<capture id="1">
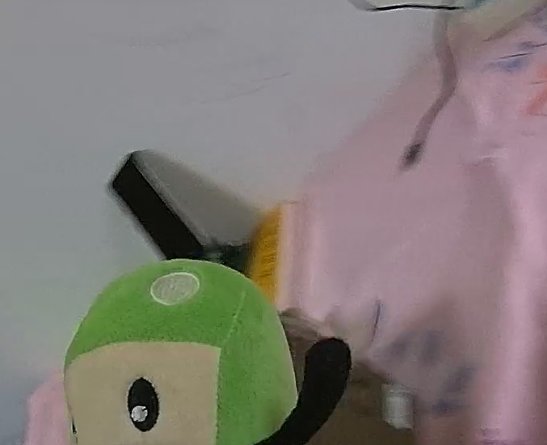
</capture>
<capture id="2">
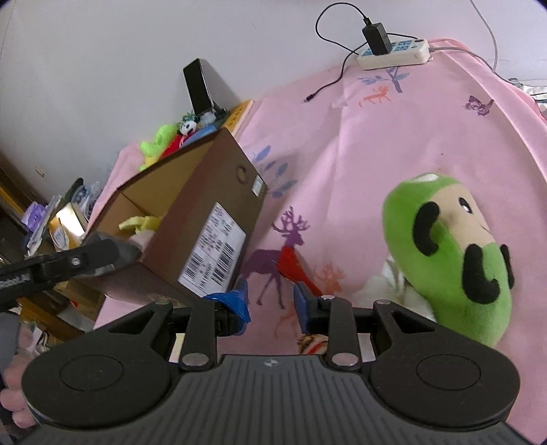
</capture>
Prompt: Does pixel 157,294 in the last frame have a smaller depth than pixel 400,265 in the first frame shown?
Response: yep

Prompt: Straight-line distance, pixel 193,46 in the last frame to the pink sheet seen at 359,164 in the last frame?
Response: roughly 59.5 centimeters

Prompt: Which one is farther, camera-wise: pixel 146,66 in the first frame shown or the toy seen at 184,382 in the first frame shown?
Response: pixel 146,66 in the first frame shown

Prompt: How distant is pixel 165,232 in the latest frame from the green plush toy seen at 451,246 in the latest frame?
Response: roughly 21.3 centimeters

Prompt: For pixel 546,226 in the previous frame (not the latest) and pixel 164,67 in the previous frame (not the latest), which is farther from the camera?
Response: pixel 164,67 in the previous frame (not the latest)

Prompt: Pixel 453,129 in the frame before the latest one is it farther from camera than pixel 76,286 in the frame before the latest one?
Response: nope

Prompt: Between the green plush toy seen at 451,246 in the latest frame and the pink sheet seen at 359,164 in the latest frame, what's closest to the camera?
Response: the green plush toy

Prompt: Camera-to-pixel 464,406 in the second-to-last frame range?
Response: roughly 32.4 centimeters

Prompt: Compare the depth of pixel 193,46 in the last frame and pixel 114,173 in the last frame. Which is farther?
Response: pixel 114,173 in the last frame

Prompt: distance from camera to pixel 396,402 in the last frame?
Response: roughly 3.9 centimeters

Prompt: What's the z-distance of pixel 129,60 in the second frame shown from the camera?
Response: roughly 59.7 centimeters

